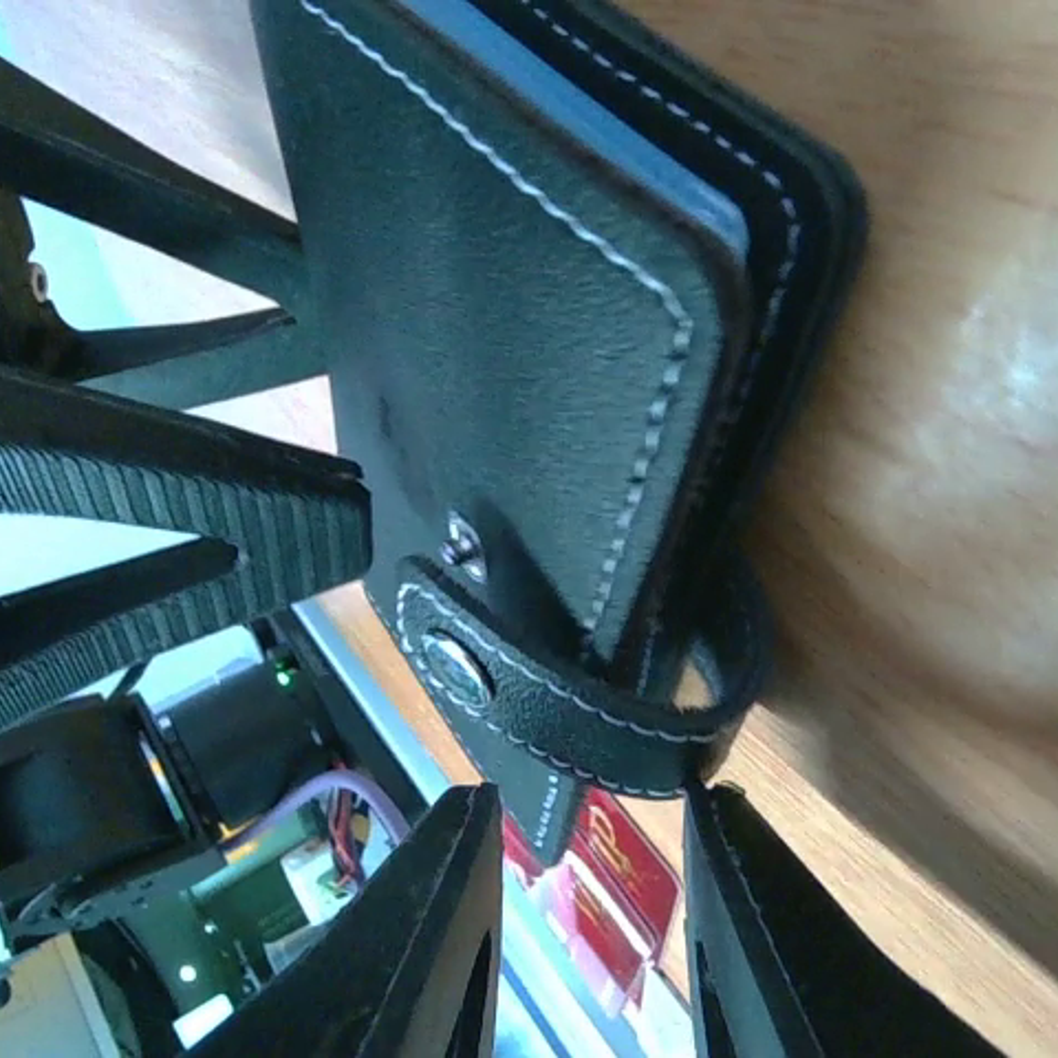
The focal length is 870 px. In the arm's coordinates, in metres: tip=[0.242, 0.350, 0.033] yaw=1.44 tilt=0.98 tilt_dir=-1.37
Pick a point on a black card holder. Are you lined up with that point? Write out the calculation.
Black card holder: at (580, 258)
Where the gripper would land if lowered straight down: (742, 732)
Gap right in the image ≈ -0.004 m
Gap up in the image ≈ 0.064 m
Image right, in the arm's axes = (cos(yaw), sin(yaw)) = (cos(1.44), sin(1.44)) = (0.130, 0.991)
Image up, in the arm's axes = (-sin(yaw), cos(yaw)) = (-0.991, 0.130)
Move = gap right · image right + gap up · image up = -0.004 · (0.130, 0.991) + 0.064 · (-0.991, 0.130) = (-0.064, 0.004) m
Target = tip + move = (0.242, 0.350) + (-0.064, 0.004) = (0.178, 0.354) m
Length of the move = √((-0.064)² + 0.004²) = 0.064 m
Lined up (within 0.02 m)? 0.064 ≥ 0.02, so no
